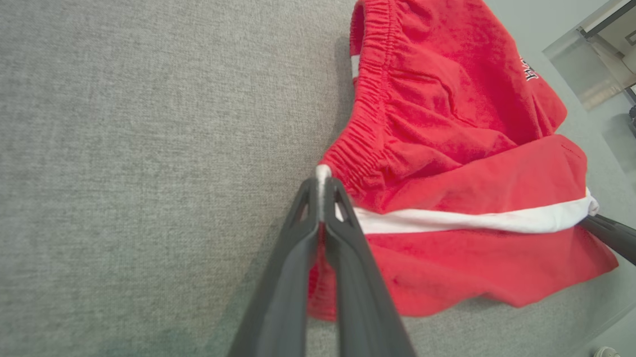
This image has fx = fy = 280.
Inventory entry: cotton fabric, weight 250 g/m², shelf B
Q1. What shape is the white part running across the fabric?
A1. It is a long, narrow stripe.

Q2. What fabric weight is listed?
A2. The listed fabric weight is 250 g/m².

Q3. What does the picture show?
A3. A gripper holds a crumpled red garment with a white stripe over a grey surface, while another dark gripper holds it at the right.

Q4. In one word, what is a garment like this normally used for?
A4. Wearing

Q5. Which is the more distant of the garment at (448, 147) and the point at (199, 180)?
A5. the garment at (448, 147)

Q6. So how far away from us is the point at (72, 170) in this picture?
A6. 3.9 in

